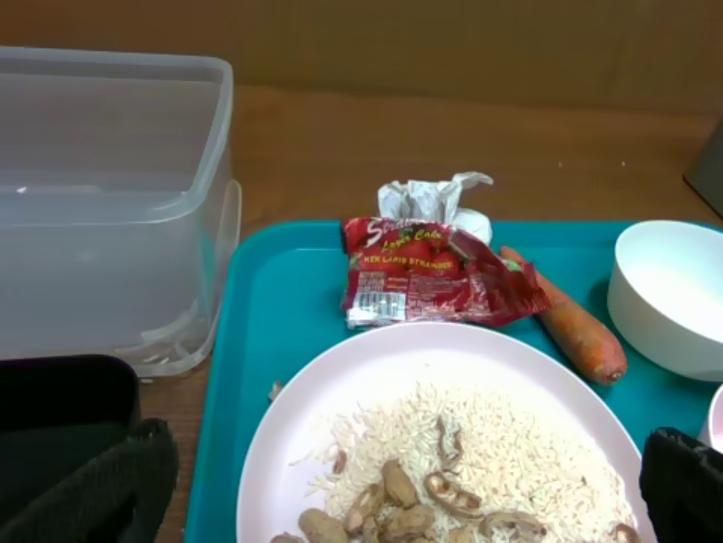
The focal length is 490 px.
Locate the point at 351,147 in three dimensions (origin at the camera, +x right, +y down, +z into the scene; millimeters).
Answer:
(-9, -123, 489)

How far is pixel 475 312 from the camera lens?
0.308 meters

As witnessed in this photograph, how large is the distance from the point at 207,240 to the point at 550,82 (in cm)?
50.0

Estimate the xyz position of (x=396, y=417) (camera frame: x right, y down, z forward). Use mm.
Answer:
(18, 74, 249)

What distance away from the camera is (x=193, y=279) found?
24.7cm

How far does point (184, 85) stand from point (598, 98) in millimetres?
500

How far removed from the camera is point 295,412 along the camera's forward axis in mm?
243

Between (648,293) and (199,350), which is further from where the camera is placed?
(648,293)

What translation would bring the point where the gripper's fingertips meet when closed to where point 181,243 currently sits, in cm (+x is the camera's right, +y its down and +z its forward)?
(-8.9, -4.6, 13.4)

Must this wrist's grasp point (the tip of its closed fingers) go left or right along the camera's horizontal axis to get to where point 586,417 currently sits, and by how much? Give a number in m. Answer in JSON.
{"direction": "right", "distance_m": 0.109}

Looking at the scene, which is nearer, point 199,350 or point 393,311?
point 199,350

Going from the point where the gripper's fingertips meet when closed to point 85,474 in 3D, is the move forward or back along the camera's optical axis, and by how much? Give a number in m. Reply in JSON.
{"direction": "back", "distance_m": 0.020}

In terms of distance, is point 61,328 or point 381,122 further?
point 381,122

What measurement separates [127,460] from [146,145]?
0.344m

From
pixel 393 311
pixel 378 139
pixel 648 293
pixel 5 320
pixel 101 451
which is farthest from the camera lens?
pixel 378 139

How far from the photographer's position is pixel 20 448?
0.243 metres

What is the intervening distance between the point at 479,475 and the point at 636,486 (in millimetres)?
75

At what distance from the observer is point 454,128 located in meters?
0.533

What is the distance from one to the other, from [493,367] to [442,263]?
72 mm

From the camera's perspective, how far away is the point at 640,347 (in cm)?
28.5

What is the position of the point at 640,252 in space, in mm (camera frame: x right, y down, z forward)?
(195, -13, 323)

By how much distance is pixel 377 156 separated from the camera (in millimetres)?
477

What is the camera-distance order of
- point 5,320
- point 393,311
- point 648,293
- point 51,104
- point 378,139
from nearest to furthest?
point 5,320, point 393,311, point 648,293, point 51,104, point 378,139

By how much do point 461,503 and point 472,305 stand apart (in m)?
0.128

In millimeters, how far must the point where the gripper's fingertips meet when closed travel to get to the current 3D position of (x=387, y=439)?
153

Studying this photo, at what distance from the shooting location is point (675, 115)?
23.85 inches

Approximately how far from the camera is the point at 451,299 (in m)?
0.309
